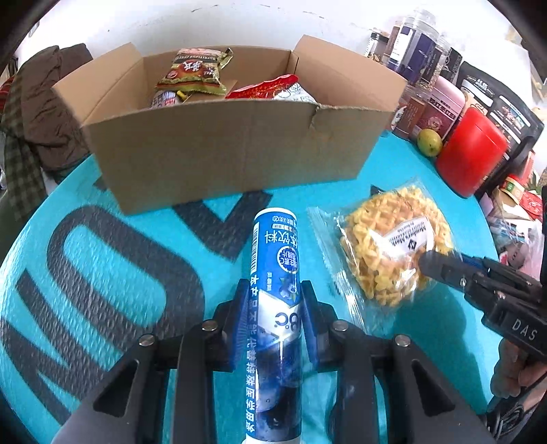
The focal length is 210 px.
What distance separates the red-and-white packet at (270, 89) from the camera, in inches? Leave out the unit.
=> 7.4
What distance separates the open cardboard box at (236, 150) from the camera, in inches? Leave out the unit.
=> 4.9
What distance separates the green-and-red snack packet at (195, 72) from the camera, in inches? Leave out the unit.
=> 6.5
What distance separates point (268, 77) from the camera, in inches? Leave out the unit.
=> 11.0
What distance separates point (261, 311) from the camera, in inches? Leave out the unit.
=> 3.8
